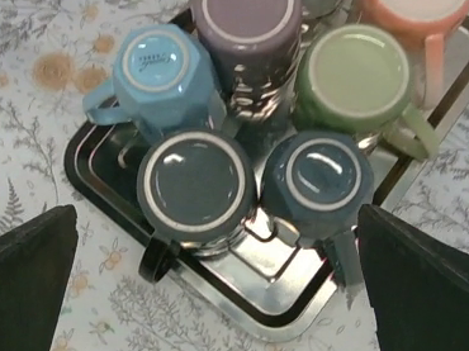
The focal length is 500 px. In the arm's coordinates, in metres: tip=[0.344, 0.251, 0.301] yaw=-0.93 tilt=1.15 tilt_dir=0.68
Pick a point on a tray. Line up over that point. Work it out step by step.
Tray: pixel (271, 288)
Where the gripper would land: (247, 266)
Error right in the image ≈ 0.020 m
Error up in the image ≈ -0.017 m
Image right, in the arm's axes = (cos(yaw), sin(yaw)) = (cos(-0.93), sin(-0.93)) = (0.598, -0.802)
Image up, in the arm's axes = (-sin(yaw), cos(yaw)) = (0.802, 0.598)
Move = error right × image right + error up × image up = 0.020 × (0.598, -0.802) + (-0.017) × (0.802, 0.598) = (-0.002, -0.026) m
Target = tip + move = (0.344, 0.251) + (-0.002, -0.026) = (0.342, 0.225) m
Distance to move = √((-0.002)² + (-0.026)²) = 0.026 m
Lined up to begin with (within 0.02 m)? 0.026 ≥ 0.02, so no
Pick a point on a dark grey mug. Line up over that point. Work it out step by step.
Dark grey mug: pixel (195, 176)
Where the gripper would land: (247, 266)
Error right in the image ≈ -0.033 m
Error up in the image ≈ 0.057 m
Image right, in the arm's axes = (cos(yaw), sin(yaw)) = (cos(-0.93), sin(-0.93)) = (0.598, -0.802)
Image up, in the arm's axes = (-sin(yaw), cos(yaw)) = (0.802, 0.598)
Move = error right × image right + error up × image up = -0.033 × (0.598, -0.802) + 0.057 × (0.802, 0.598) = (0.026, 0.061) m
Target = tip + move = (0.344, 0.251) + (0.026, 0.061) = (0.370, 0.312) m
Distance to move = √(0.026² + 0.061²) = 0.066 m
Lined up to begin with (within 0.02 m)? 0.066 ≥ 0.02, so no
